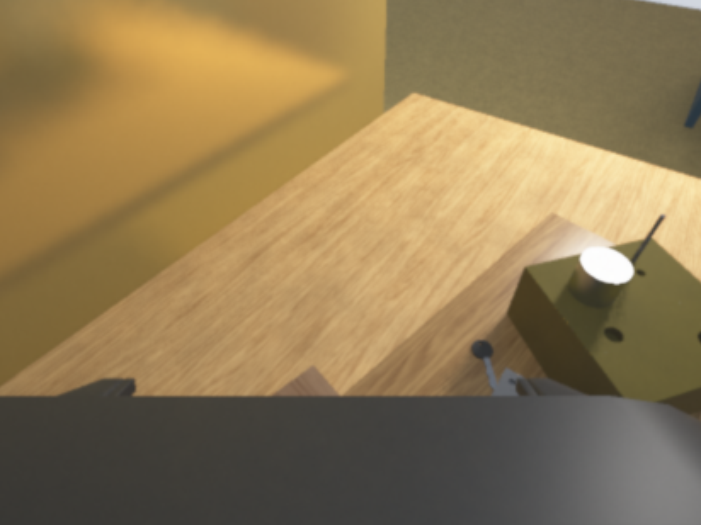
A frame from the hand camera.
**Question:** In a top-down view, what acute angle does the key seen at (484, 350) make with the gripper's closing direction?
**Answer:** 86°

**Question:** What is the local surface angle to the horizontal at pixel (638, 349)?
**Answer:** 0°

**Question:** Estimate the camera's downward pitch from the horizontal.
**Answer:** 47°

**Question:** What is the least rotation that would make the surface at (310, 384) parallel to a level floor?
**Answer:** 0°

